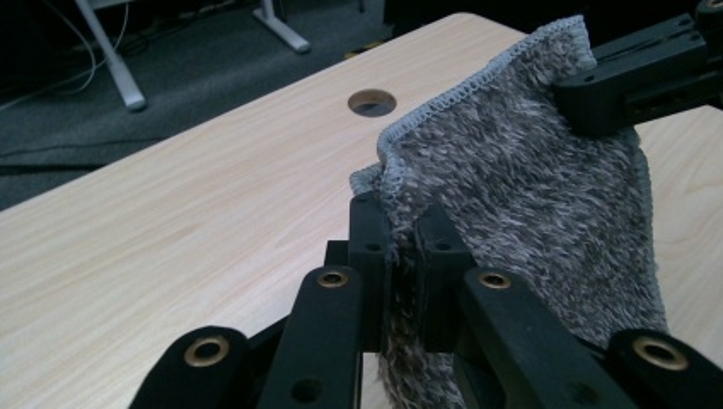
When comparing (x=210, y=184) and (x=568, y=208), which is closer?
(x=568, y=208)

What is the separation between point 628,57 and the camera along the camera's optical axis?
0.123 m

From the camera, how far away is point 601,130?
0.129m

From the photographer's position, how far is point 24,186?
1182mm

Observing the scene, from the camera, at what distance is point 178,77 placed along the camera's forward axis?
159.9 cm

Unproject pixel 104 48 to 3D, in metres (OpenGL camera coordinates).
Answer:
(-1.082, 0.659, -1.546)

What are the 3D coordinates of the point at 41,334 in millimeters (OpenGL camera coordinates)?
(-197, -80, -226)

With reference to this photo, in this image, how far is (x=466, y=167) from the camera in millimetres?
108

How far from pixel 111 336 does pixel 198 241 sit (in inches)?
3.08

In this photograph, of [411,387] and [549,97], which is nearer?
[411,387]

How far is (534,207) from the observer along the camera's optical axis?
117 mm

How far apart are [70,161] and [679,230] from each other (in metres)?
1.590

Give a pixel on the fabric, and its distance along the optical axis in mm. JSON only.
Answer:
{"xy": [527, 212], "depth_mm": 116}

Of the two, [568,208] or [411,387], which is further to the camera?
[568,208]

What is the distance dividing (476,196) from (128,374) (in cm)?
22.0

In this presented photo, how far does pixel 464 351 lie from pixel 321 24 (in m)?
2.097

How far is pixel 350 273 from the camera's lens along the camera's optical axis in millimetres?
73

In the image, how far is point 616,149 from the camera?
12.9 cm
